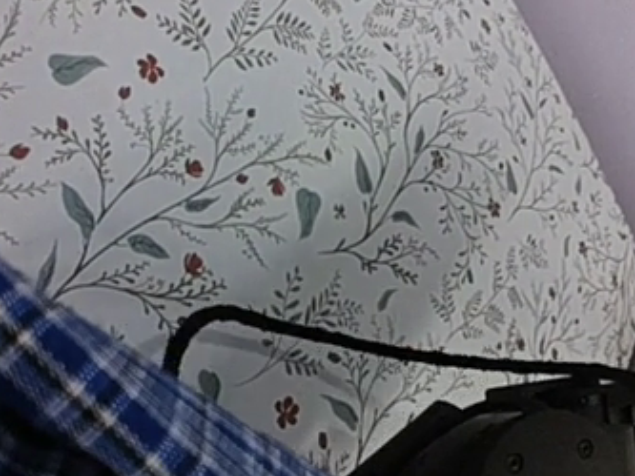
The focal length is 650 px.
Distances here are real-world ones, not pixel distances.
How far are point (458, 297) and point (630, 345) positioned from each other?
0.318 m

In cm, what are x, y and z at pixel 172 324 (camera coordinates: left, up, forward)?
(7.1, -4.2, 31.2)

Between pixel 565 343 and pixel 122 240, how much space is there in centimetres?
41.8

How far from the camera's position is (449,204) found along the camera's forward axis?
490 mm

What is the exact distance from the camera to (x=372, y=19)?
0.489 meters

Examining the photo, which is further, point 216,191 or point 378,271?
point 378,271

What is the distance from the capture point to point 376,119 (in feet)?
1.500

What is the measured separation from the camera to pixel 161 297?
0.312m

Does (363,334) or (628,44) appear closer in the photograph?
(363,334)

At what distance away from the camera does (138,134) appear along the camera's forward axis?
32.6cm

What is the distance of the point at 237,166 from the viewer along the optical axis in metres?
0.364

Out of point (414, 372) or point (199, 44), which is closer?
point (199, 44)

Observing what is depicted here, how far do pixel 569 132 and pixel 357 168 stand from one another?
1.205 ft

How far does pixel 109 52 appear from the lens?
12.83 inches

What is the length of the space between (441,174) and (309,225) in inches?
5.91

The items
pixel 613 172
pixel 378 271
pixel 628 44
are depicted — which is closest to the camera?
pixel 378 271

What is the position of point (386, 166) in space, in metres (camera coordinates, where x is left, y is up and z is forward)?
(-0.048, 0.050, 0.452)

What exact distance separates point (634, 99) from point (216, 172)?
0.575 metres

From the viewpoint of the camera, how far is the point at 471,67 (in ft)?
1.881

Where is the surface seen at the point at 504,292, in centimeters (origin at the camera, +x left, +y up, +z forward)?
(-15.1, -4.4, 50.9)

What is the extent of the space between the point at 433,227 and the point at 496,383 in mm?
129

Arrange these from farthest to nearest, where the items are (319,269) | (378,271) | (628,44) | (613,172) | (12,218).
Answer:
(613,172), (628,44), (378,271), (319,269), (12,218)

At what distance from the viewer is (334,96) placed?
0.435 metres
